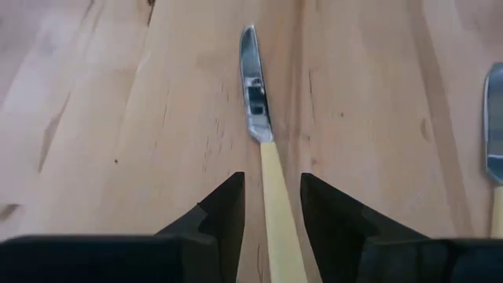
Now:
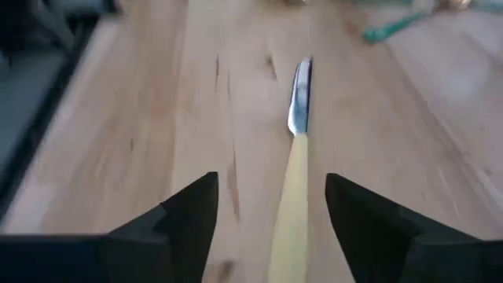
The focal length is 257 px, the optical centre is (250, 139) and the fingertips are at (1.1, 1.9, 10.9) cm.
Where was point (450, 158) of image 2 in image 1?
[287, 138]
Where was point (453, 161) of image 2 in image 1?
[287, 142]
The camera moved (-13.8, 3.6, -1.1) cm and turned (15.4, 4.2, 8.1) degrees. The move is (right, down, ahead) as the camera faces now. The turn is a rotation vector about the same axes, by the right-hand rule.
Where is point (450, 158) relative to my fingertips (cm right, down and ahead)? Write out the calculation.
Match in image 1: (287, 138)
Lens distortion: small
With the camera's turn undone = (287, 138) rotated by (-15.4, -4.2, -8.1) degrees = (273, 204)
Shift in x = 273 - 450 = -177 px
Pixels from centre = 273 - 250 = 23 px
Depth = (focal length × move right - pixels from centre × move ahead) / shift = (257 × (-13.8) - 23 × (-1.1)) / (-177) = (-3546.6 - (-25.3)) / (-177) = -3521.3 / (-177) = 19.9 cm
Right of the camera ≈ 15.7 cm
Down from the camera ≈ 1.5 cm
From the fingertips = (right, down, depth) - fingertips = (15.7, 1.5, 19.9) - (1.1, 1.9, 10.9) = (14.6, -0.4, 9.0) cm
Would the fingertips close on that exact spot? no
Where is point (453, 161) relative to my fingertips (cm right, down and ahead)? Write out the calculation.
Match in image 1: (287, 142)
Lens distortion: small
With the camera's turn undone = (287, 142) rotated by (-15.4, -4.2, -8.1) degrees = (274, 208)
Shift in x = 274 - 453 = -179 px
Pixels from centre = 274 - 250 = 24 px
Depth = (focal length × move right - pixels from centre × move ahead) / shift = (257 × (-13.8) - 24 × (-1.1)) / (-179) = (-3546.6 - (-26.4)) / (-179) = -3520.2 / (-179) = 19.7 cm
Right of the camera = (x - centre x) × depth / focal length = (453 - 250) × 19.7 / 257 = 15.6 cm
Down from the camera = (y - centre y) × depth / focal length = (161 - 139) × 19.7 / 257 = 1.7 cm
From the fingertips = (right, down, depth) - fingertips = (15.6, 1.7, 19.7) - (1.1, 1.9, 10.9) = (14.5, -0.2, 8.8) cm
Would the fingertips close on that exact spot? no
